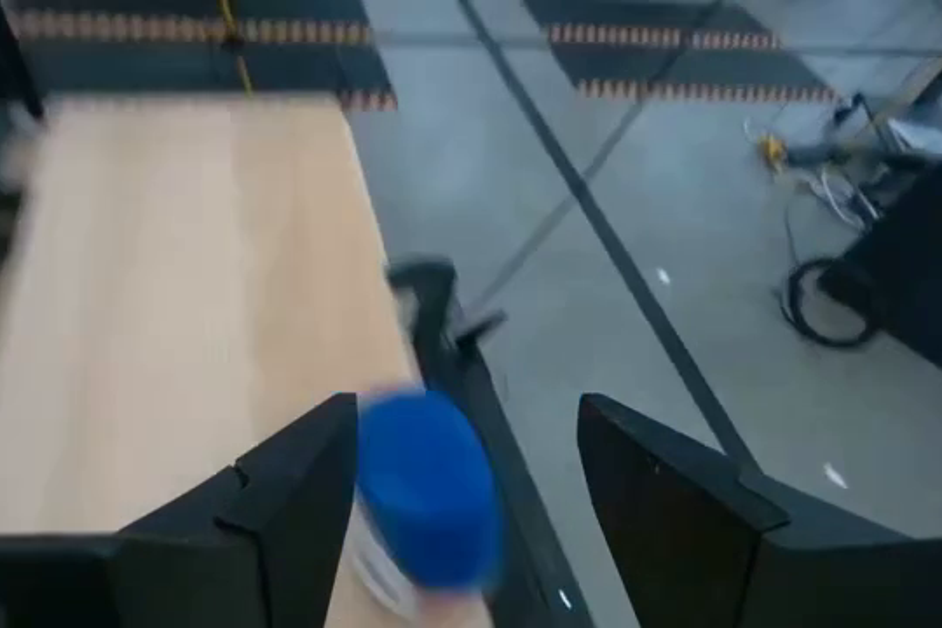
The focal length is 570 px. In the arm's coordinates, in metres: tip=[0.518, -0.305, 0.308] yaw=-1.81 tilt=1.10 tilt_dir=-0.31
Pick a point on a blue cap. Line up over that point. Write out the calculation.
Blue cap: pixel (426, 485)
Spot straight below the gripper: (429, 540)
Offset right in the image: about -0.001 m
Offset up in the image: about 0.014 m
Image right, in the arm's axes = (cos(yaw), sin(yaw)) = (cos(-1.81), sin(-1.81)) = (-0.237, -0.972)
Image up, in the arm's axes = (-sin(yaw), cos(yaw)) = (0.972, -0.237)
Move = offset right * image right + offset up * image up = -0.001 * (-0.237, -0.972) + 0.014 * (0.972, -0.237) = (0.014, -0.002) m
Target = tip + move = (0.518, -0.305) + (0.014, -0.002) = (0.532, -0.307) m
Length of the move = sqrt(0.014^2 + (-0.002)^2) = 0.014 m
Already lined up (within 0.02 m)? 0.014 < 0.02, so yes
